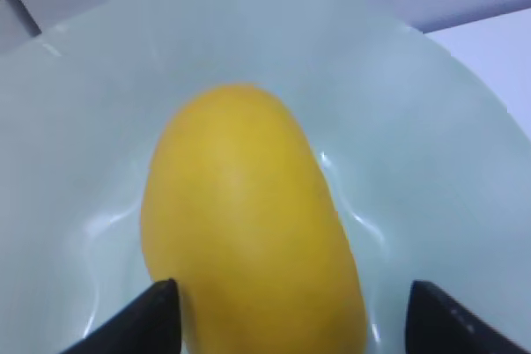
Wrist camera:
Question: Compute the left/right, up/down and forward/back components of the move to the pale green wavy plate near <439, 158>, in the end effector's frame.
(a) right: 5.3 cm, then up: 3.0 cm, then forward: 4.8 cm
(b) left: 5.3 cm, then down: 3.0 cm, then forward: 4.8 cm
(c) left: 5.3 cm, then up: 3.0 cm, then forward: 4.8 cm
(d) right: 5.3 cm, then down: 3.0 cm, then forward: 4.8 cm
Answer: a

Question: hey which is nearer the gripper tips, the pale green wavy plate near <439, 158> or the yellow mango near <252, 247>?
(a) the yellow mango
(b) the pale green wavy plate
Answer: a

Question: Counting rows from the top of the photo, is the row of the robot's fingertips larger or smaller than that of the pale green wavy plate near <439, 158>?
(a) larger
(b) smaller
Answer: a

